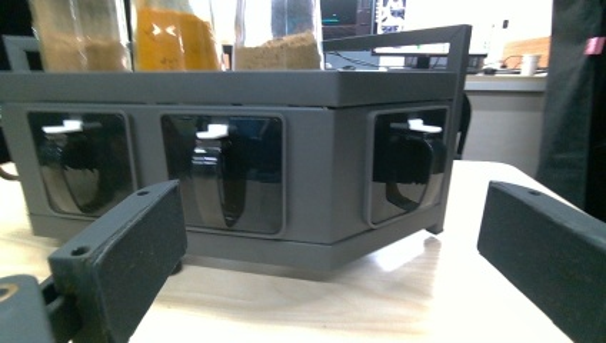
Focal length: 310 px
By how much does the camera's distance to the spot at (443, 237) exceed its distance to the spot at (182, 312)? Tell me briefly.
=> 9.2 cm, approximately.
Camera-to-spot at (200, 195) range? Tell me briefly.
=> 18.3 cm.
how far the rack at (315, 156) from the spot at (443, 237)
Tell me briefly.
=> That's roughly 18.1 cm.
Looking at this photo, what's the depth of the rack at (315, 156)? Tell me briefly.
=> 18.7 cm or so.
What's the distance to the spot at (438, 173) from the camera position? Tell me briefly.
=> The depth is 21.1 cm.
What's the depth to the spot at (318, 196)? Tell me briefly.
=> The camera is 19.3 cm from the spot at (318, 196).
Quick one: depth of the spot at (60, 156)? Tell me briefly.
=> Somewhere near 20.8 cm.
